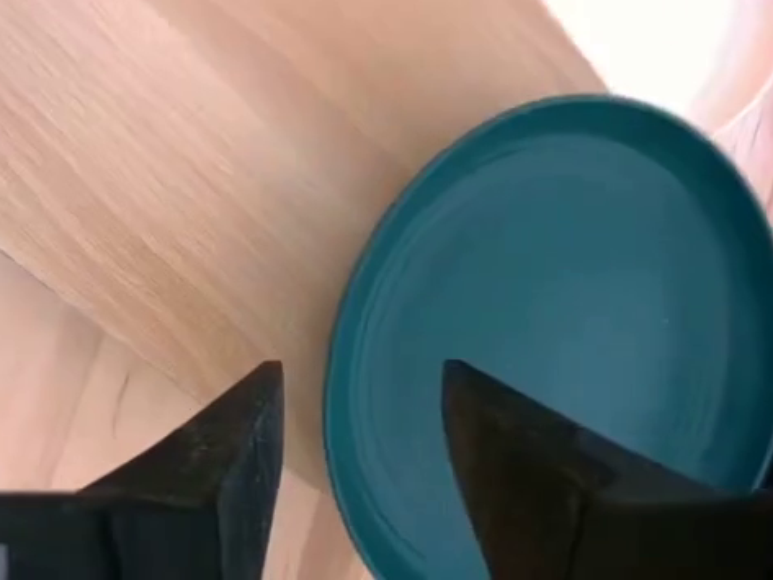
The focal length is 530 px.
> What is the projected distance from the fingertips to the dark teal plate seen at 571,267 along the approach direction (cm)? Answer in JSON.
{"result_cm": 9.1}
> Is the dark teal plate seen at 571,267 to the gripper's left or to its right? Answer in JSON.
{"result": "right"}
